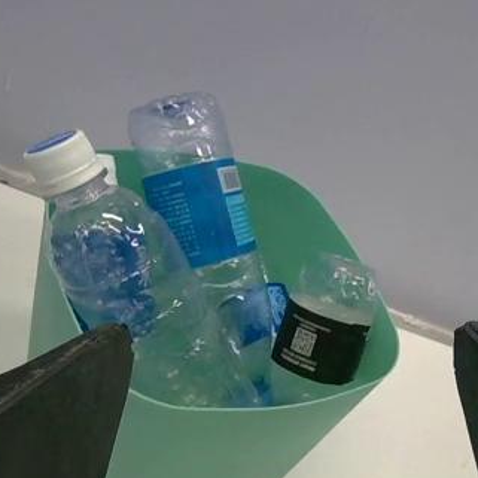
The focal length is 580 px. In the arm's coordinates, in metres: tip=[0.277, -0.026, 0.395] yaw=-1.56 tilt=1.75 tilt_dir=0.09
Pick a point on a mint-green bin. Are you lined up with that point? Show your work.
Mint-green bin: pixel (189, 468)
Going straight down, the gripper lands: below the image
Error right in the image ≈ 0.018 m
Error up in the image ≈ 0.075 m
Image right, in the arm's axes = (cos(yaw), sin(yaw)) = (cos(-1.56), sin(-1.56)) = (0.011, -1.000)
Image up, in the arm's axes = (-sin(yaw), cos(yaw)) = (1.000, 0.011)
Move = error right * image right + error up * image up = 0.018 * (0.011, -1.000) + 0.075 * (1.000, 0.011) = (0.075, -0.017) m
Goal = tip + move = (0.277, -0.026) + (0.075, -0.017) = (0.352, -0.043) m
Distance to move = sqrt(0.075^2 + (-0.017)^2) = 0.077 m
Lined up (within 0.02 m)? 0.077 >= 0.02, so no
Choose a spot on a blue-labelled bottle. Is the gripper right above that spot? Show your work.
Blue-labelled bottle: pixel (118, 259)
Going straight down, the gripper lands: below the image
Error right in the image ≈ -0.054 m
Error up in the image ≈ 0.118 m
Image right, in the arm's axes = (cos(yaw), sin(yaw)) = (cos(-1.56), sin(-1.56)) = (0.011, -1.000)
Image up, in the arm's axes = (-sin(yaw), cos(yaw)) = (1.000, 0.011)
Move = error right * image right + error up * image up = -0.054 * (0.011, -1.000) + 0.118 * (1.000, 0.011) = (0.117, 0.055) m
Goal = tip + move = (0.277, -0.026) + (0.117, 0.055) = (0.394, 0.029) m
Distance to move = sqrt(0.117^2 + 0.055^2) = 0.129 m
Lined up (within 0.02 m)? 0.129 >= 0.02, so no
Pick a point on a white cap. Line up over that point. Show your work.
White cap: pixel (64, 163)
Going straight down, the gripper lands: below the image
Error right in the image ≈ -0.088 m
Error up in the image ≈ 0.126 m
Image right, in the arm's axes = (cos(yaw), sin(yaw)) = (cos(-1.56), sin(-1.56)) = (0.011, -1.000)
Image up, in the arm's axes = (-sin(yaw), cos(yaw)) = (1.000, 0.011)
Move = error right * image right + error up * image up = -0.088 * (0.011, -1.000) + 0.126 * (1.000, 0.011) = (0.125, 0.089) m
Goal = tip + move = (0.277, -0.026) + (0.125, 0.089) = (0.402, 0.063) m
Distance to move = sqrt(0.125^2 + 0.089^2) = 0.153 m
Already lined up (within 0.02 m)? 0.153 >= 0.02, so no
